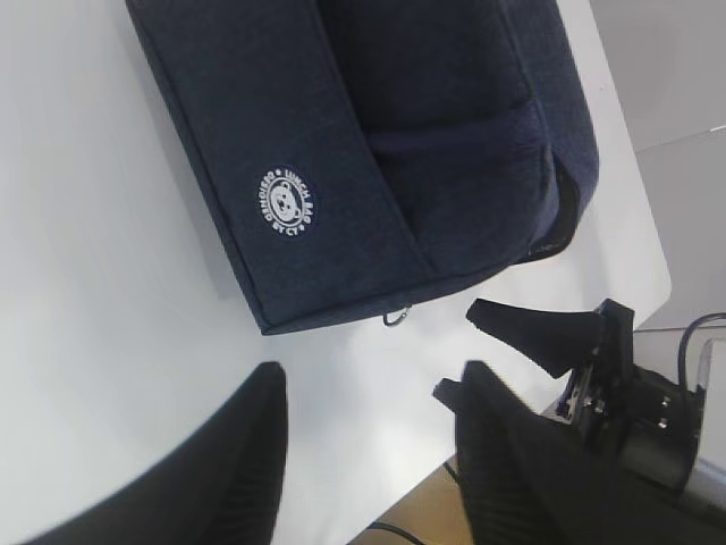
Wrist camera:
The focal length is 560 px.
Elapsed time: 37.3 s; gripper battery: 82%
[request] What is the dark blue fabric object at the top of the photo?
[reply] A lunch bag
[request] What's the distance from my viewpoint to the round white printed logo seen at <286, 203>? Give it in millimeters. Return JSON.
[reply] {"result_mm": 269}
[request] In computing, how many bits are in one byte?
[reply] Eight bits
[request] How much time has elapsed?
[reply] The elapsed time is 37.3 s.
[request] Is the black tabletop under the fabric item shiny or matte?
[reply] The tabletop is white, not black.
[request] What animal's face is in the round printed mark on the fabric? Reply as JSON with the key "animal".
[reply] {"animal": "bear"}
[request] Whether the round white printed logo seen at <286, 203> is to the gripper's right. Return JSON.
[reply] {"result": false}
